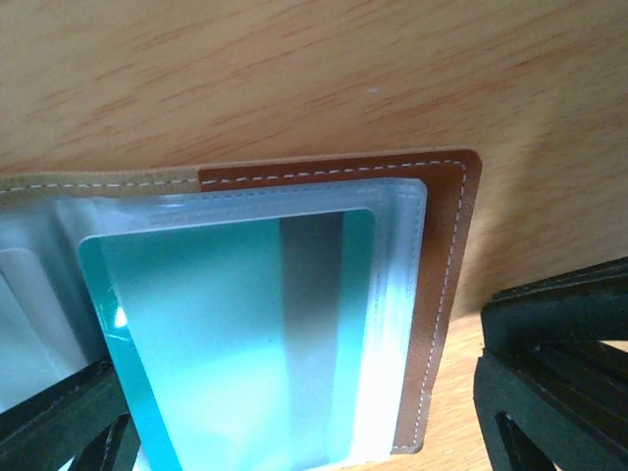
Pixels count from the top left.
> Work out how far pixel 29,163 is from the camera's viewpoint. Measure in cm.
7.1 centimeters
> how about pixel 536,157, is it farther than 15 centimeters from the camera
nope
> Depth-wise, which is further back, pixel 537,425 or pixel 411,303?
pixel 411,303
